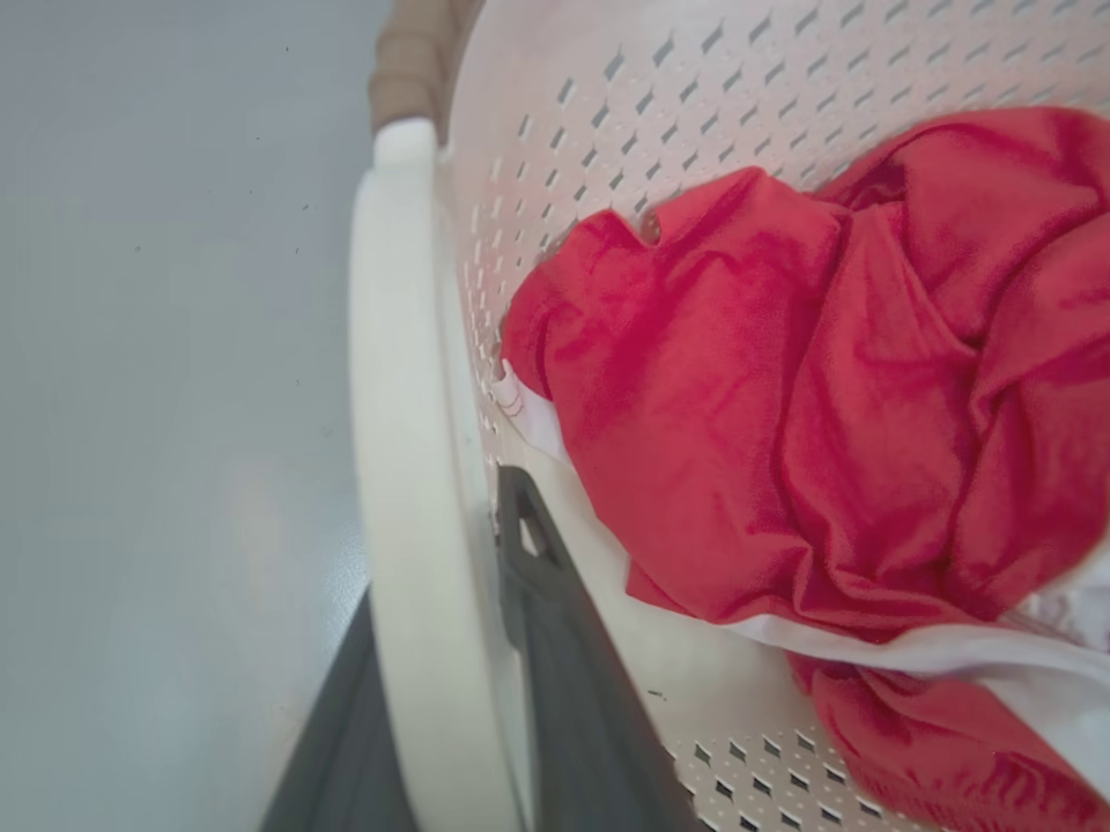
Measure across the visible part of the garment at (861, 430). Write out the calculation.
Actual span ≈ 19.5 cm
Edge pixels: (861, 158), (861, 785)
Apparent span = 785 − 158 = 627 px
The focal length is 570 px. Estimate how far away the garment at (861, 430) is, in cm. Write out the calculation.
Depth = focal length × actual span ÷ apparent span = 570 × 19.5 ÷ 627 = 17.7 cm
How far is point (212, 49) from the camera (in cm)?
21.1
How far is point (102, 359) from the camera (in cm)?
20.3
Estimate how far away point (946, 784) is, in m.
0.149
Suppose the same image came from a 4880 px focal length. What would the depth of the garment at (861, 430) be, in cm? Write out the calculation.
Depth = focal length × actual span ÷ apparent span = 4880 × 19.5 ÷ 627 = 151.8 cm
